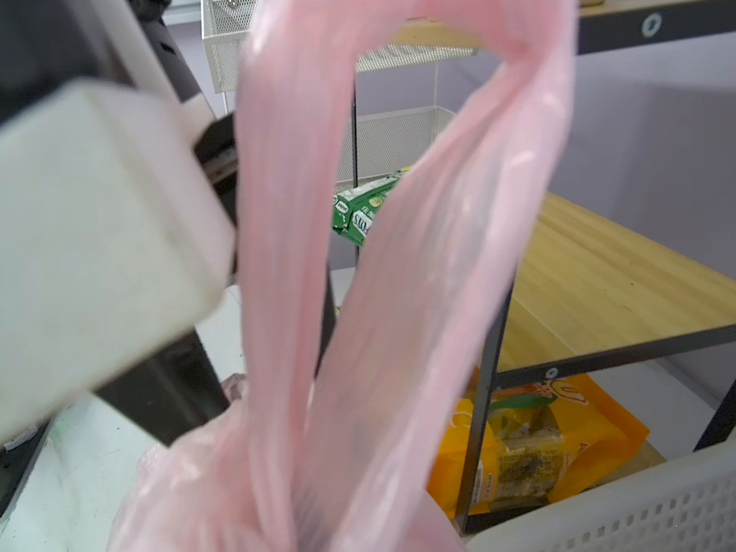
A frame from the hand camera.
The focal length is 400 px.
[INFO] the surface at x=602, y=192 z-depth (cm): 61.6
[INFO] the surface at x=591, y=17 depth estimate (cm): 17.1
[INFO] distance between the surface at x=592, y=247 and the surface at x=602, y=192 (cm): 27.5
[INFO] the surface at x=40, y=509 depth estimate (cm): 33.8
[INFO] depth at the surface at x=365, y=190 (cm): 43.1
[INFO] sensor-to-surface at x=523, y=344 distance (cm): 28.2
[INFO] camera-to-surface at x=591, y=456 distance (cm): 35.9
